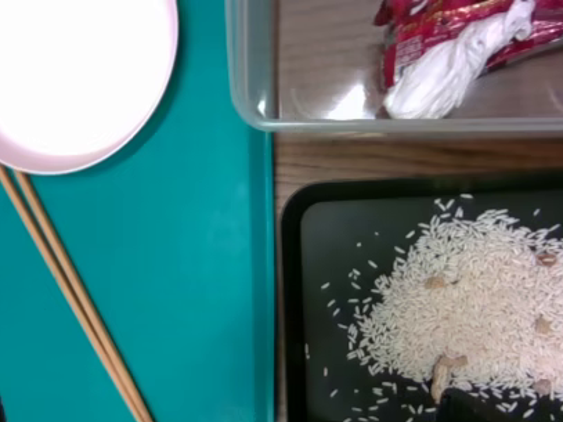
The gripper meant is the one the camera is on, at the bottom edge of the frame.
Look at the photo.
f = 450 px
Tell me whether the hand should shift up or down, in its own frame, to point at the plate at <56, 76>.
In the end effector's frame, pointing straight at the plate at <56, 76> requires the gripper to move up.

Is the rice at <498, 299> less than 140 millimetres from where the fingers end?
no

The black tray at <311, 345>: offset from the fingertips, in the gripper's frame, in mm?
In the gripper's own frame, the offset from the fingertips to the black tray at <311, 345> is 63 millimetres right, 116 millimetres down and 179 millimetres forward.

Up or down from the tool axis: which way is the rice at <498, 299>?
In the gripper's own frame, pointing straight at the rice at <498, 299> requires the gripper to move down.

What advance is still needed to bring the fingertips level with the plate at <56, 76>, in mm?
282 millimetres from the fingertips.

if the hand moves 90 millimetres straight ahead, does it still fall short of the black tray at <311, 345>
yes

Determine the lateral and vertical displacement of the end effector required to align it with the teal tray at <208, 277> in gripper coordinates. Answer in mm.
Aligning the claw with the teal tray at <208, 277> in the gripper's own frame takes 8 millimetres left and 81 millimetres down.

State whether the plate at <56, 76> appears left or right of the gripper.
Should be left.

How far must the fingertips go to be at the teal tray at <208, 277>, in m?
approx 0.224 metres

